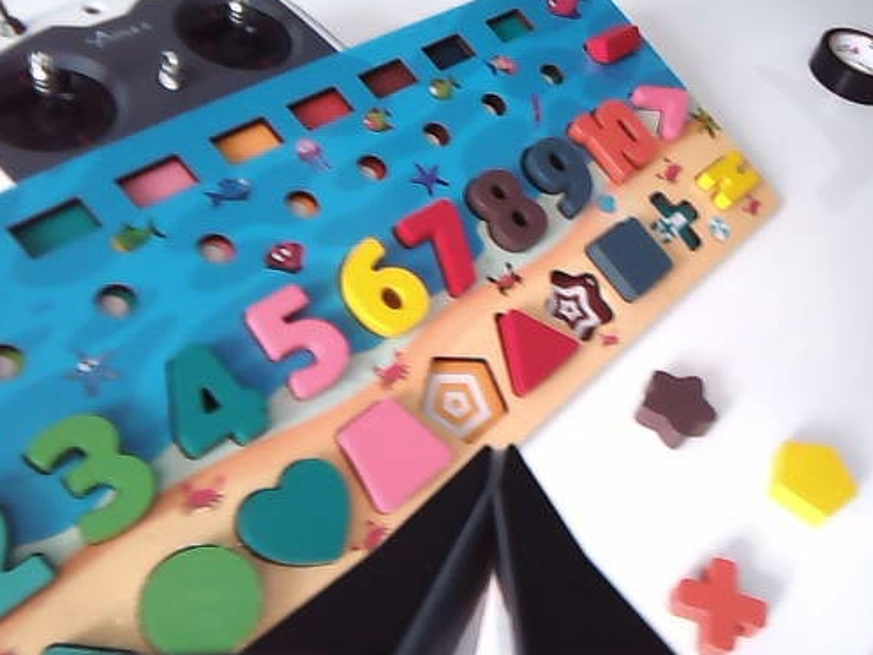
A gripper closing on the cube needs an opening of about thirty-six millimetres.
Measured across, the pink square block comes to thirty-two millimetres.
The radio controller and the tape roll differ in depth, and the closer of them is the radio controller.
